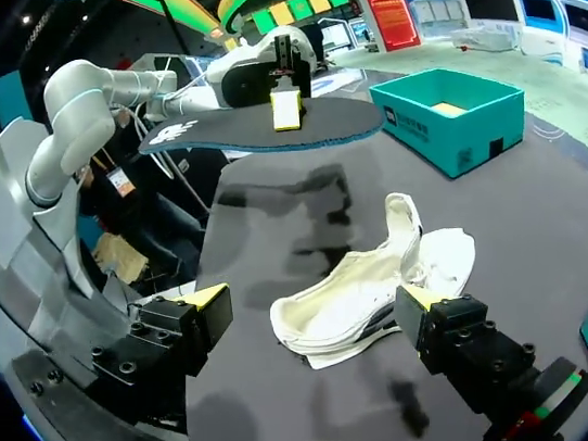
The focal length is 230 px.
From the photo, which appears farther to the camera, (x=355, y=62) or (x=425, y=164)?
(x=355, y=62)

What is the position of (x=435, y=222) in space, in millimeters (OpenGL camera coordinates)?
(247, -6, -349)

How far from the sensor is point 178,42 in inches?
194.48

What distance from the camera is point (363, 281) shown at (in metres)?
0.272

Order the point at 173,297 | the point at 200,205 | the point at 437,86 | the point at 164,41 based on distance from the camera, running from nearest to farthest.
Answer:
the point at 437,86
the point at 173,297
the point at 200,205
the point at 164,41

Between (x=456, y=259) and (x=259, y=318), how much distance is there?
31.7 cm

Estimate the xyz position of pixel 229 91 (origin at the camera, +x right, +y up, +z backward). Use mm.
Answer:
(-81, 152, -239)

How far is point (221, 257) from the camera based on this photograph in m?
0.529

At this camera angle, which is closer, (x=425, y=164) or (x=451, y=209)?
(x=451, y=209)

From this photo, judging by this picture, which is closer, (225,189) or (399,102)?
(399,102)

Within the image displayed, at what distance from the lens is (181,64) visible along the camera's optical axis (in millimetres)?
4691

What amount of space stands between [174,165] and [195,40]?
6877 millimetres

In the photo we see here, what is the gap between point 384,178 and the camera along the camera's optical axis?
489 millimetres

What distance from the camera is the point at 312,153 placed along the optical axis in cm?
72.0

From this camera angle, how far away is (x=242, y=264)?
0.484 m

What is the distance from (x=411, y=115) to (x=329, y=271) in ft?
1.272

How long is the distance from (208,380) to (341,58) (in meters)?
8.115

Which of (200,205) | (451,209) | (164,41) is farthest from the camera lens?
(164,41)

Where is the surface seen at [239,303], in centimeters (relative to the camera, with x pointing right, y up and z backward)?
(-10.5, -15.7, -40.9)

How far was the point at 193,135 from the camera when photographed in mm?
189

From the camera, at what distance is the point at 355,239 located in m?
0.407

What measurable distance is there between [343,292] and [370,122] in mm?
201

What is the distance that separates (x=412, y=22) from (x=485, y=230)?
26.152 feet
